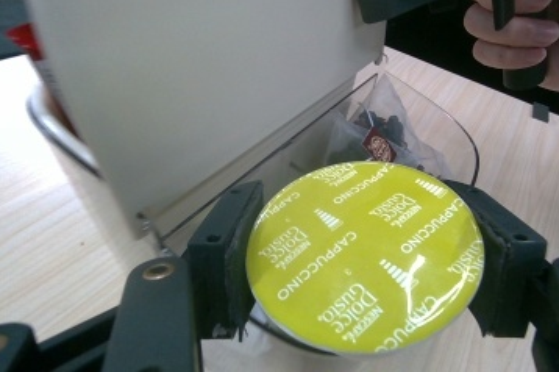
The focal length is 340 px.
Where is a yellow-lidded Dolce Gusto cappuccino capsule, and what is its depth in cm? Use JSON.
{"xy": [366, 249], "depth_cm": 7.5}
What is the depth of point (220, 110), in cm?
11.0
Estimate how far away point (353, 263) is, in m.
0.073
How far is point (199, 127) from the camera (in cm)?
10.4
